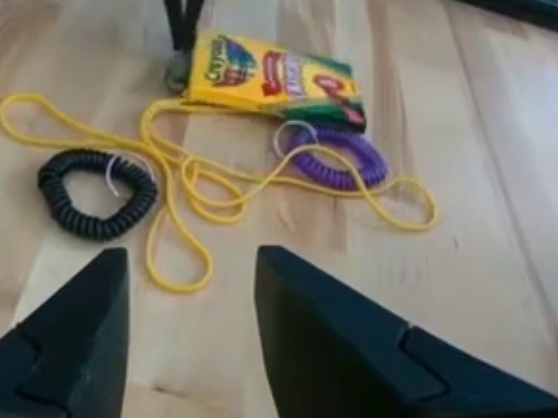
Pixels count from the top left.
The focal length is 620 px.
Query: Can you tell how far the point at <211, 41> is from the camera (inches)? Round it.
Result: 14
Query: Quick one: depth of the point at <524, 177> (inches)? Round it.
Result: 16
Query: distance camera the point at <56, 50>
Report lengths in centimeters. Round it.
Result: 33
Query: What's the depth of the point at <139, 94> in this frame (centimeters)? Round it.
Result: 33
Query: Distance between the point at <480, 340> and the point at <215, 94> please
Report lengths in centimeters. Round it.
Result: 17
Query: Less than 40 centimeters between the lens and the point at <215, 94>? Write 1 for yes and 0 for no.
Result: 1
